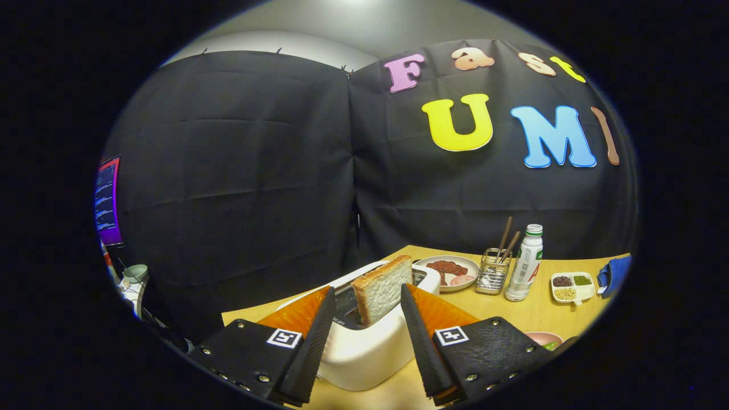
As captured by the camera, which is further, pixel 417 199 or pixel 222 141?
pixel 417 199

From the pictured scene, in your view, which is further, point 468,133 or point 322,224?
point 322,224

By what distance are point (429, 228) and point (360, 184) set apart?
477 millimetres

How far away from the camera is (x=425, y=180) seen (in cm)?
79.4

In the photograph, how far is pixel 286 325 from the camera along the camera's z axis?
7.7 cm

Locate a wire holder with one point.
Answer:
(493,275)

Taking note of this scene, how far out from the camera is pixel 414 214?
2.807ft

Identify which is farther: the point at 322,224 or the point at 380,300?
the point at 322,224

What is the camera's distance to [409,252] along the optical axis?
29.39 inches

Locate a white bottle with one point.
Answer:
(525,265)

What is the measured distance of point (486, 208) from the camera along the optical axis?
0.63 metres

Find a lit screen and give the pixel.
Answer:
(108, 200)

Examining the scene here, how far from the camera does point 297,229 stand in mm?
811

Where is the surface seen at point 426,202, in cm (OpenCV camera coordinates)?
(25.3, -5.1, 80.6)

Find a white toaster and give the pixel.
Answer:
(364,352)

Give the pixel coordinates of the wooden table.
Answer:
(512, 312)

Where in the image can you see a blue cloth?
(615, 274)

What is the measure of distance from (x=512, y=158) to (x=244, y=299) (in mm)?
1300

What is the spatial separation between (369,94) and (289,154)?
0.63 meters

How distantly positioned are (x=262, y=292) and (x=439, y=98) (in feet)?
4.31

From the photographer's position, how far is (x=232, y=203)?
0.59 m

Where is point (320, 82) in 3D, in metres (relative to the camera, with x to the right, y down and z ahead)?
(-0.292, -0.877, 0.805)

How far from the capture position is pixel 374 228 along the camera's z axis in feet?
3.33
